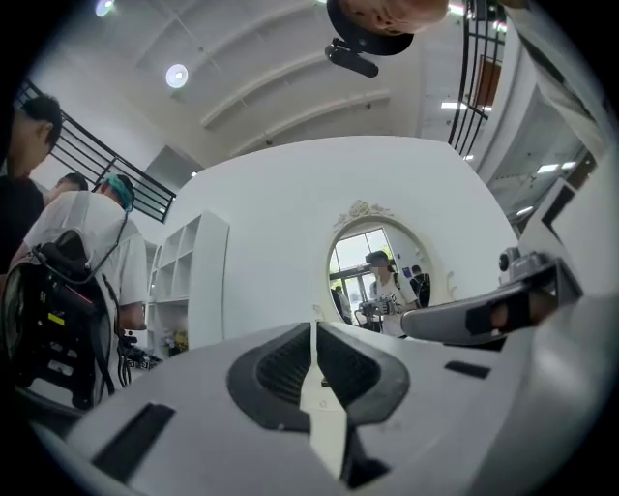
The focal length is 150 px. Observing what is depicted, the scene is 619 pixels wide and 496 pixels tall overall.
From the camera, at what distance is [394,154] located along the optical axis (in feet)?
2.649

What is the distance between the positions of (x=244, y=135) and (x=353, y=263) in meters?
4.575

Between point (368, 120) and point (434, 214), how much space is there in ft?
14.108

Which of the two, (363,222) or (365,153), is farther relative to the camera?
(365,153)

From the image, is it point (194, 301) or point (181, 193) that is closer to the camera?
point (194, 301)

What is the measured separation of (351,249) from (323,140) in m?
1.011

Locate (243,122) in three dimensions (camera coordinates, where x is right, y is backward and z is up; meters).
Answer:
(-1.752, -2.914, 3.281)

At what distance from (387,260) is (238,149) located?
4.810 meters

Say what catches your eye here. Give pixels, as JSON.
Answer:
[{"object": "mirror", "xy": [377, 282]}]

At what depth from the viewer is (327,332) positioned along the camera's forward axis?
8.9cm

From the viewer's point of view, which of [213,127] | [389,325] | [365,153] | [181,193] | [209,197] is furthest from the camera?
[213,127]

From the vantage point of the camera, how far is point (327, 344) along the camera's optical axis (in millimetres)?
88

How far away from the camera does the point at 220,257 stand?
2.995 ft

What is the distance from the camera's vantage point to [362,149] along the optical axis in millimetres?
908

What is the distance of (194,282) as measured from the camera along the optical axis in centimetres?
68.7

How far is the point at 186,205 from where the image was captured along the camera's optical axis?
1549 millimetres

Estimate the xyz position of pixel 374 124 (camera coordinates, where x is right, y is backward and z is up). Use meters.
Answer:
(1.817, -3.155, 3.455)

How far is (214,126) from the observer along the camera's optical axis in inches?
108.72
